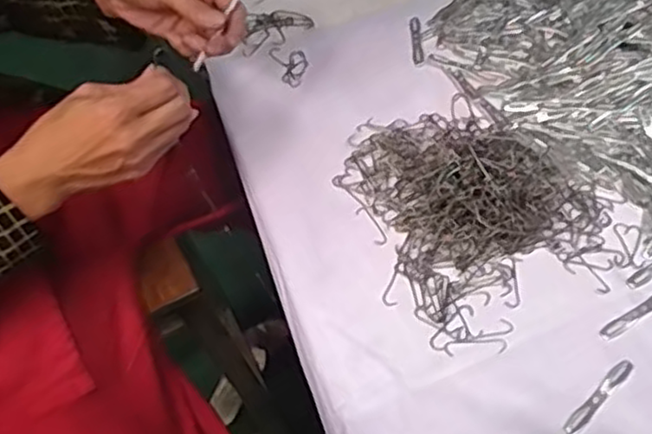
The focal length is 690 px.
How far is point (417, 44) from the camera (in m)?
0.703
